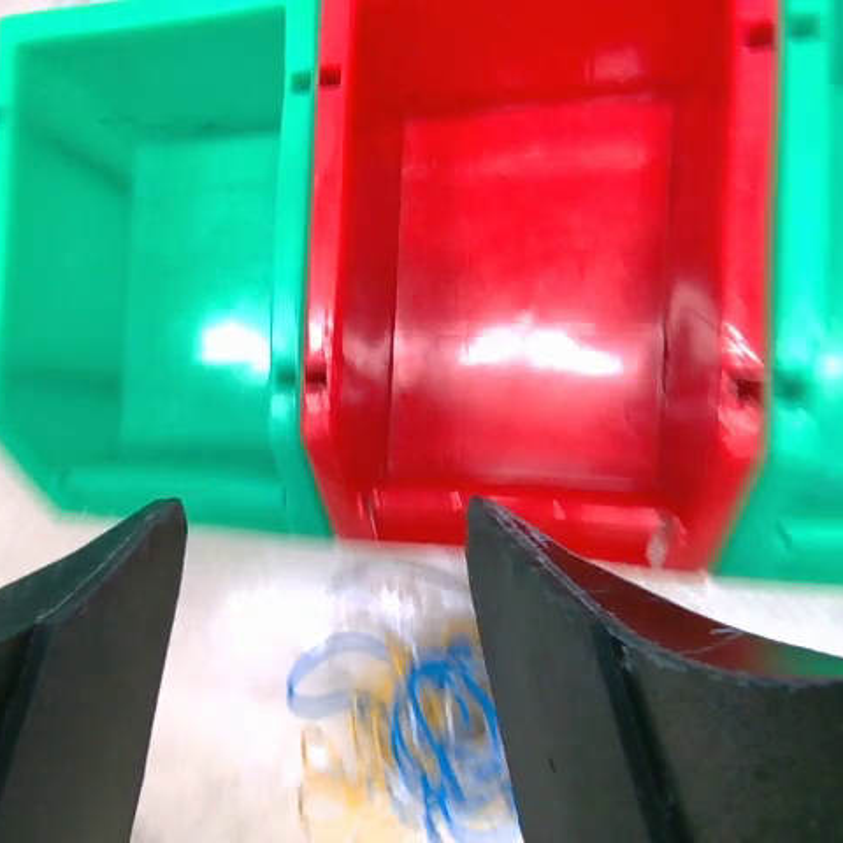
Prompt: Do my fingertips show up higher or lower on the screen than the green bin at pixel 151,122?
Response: lower

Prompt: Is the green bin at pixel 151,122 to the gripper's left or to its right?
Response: left

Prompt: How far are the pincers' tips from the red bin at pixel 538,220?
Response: 6.6in

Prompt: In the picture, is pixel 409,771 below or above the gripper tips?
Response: below

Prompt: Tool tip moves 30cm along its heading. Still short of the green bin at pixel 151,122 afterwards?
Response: no

